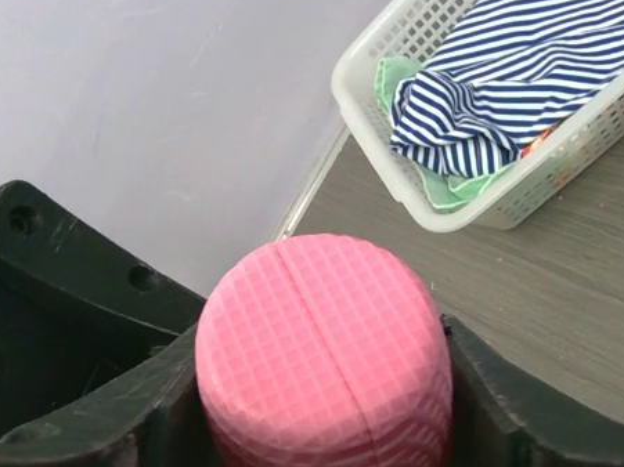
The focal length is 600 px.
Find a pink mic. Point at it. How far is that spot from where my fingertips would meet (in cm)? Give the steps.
Where the fingertips would meet: pixel (336, 327), depth ≈ 14.9 cm
Pink mic: pixel (324, 382), depth ≈ 9.3 cm
Forward = object depth - fingertip depth = 9.3 - 14.9 = -5.6 cm
Right of the fingertips ≈ -0.1 cm
Down from the fingertips ≈ 0.2 cm
Distance = √(forward² + right² + down²) = √((-5.6)² + (-0.1)² + 0.2²) = 5.6 cm
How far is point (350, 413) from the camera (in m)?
0.090
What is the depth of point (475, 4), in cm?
56.7
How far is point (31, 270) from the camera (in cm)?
14.3
